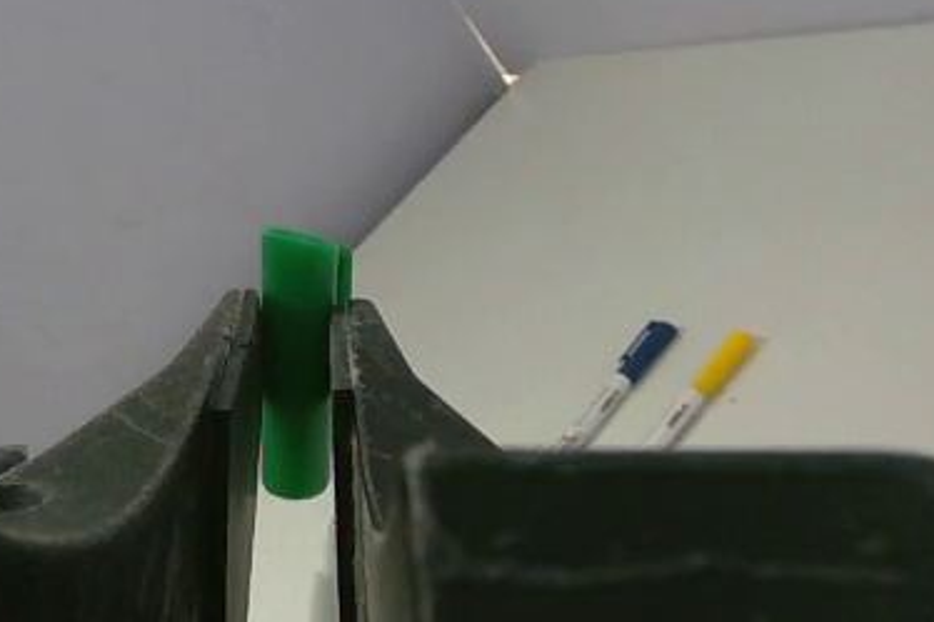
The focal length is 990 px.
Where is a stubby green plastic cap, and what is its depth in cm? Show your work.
Pixel: (303, 266)
Edges: (307, 236), (307, 495)
Size in pixels = 495 - 236 = 259 px
Real size ~ 3.9 cm
Depth = focal length * real size / size in pixels = 990 * 3.9 / 259 = 14.9 cm
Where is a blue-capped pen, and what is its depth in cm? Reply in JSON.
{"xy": [658, 335], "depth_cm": 54.4}
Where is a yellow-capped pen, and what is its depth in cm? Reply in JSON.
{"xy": [735, 353], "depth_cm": 49.9}
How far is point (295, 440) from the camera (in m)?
0.14
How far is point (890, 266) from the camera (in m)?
0.49
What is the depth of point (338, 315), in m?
0.13
